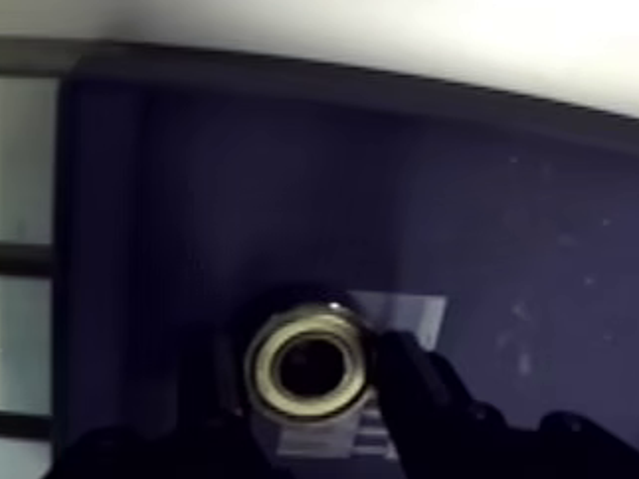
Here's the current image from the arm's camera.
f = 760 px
1. please estimate depth for point 20,472
around 7.7 inches
2. What distance separates point 353,412 from the camera?
around 7.8 inches
3. Could you estimate how far point 454,56 is from the camera?
around 6.8 inches
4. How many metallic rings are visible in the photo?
One metallic ring
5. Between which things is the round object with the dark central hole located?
Between the dark gripper fingers
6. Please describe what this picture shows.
A shiny, ring-shaped metallic object is positioned between dark gripper fingers above a dark blue, tray-like surface with a pale patch on it.
